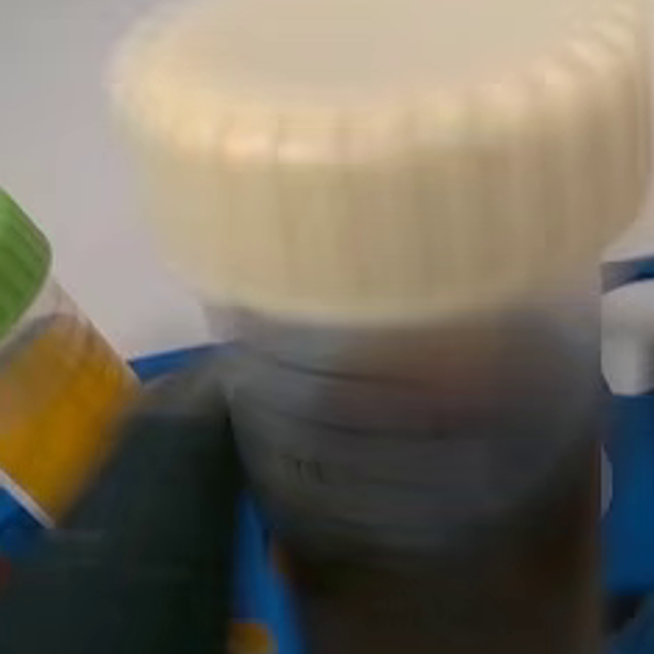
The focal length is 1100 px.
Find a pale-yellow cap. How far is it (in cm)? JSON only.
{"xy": [377, 137], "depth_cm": 6.1}
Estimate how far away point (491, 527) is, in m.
0.08
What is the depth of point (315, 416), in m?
0.07
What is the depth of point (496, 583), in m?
0.08
